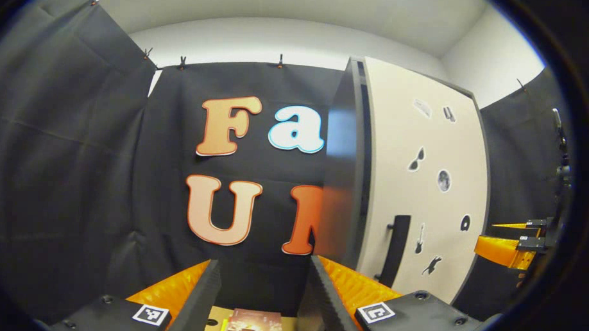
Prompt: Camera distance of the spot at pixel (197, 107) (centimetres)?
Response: That's 83.4 centimetres.

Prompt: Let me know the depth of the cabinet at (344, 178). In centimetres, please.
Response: About 40.9 centimetres.

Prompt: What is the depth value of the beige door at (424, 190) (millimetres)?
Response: Estimated at 321 millimetres.

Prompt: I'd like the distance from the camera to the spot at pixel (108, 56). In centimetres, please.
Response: I'd say 42.5 centimetres.

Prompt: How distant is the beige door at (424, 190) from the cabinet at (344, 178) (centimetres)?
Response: I'd say 16.7 centimetres.

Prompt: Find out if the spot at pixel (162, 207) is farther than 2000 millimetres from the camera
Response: No.

